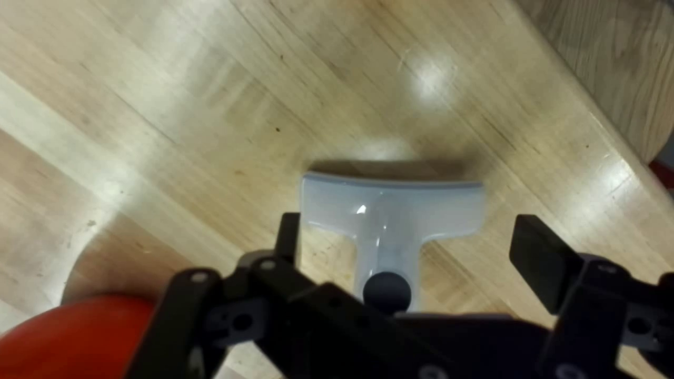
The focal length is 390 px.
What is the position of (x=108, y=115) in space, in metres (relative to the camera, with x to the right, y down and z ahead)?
(-0.111, -0.036, 0.187)

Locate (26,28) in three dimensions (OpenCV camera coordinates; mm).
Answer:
(-138, -72, 171)

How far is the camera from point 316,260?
8.60 inches

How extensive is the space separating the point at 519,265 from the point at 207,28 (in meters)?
0.166

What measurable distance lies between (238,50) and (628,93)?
542mm

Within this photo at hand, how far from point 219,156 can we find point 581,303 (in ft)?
0.531

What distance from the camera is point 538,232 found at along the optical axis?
14.1 centimetres

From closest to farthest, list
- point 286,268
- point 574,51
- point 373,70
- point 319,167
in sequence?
1. point 286,268
2. point 373,70
3. point 319,167
4. point 574,51

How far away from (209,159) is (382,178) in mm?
88

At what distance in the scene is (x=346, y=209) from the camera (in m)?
0.187

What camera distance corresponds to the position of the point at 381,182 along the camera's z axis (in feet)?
0.610

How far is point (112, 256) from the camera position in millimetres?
222

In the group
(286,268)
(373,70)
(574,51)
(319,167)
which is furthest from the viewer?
(574,51)

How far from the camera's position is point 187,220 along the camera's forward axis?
0.691 feet

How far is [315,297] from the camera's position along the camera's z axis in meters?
0.093

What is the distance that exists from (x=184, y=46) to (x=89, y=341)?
146 mm

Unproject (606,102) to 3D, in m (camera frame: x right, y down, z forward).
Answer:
(0.356, -0.116, 0.512)

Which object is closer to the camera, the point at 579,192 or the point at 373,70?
the point at 373,70

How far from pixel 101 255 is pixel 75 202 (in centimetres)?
3.4

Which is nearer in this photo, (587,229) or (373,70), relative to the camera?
(373,70)

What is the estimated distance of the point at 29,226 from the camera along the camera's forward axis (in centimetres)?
21.4

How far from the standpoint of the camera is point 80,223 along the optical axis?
213mm

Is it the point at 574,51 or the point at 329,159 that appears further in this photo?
the point at 574,51
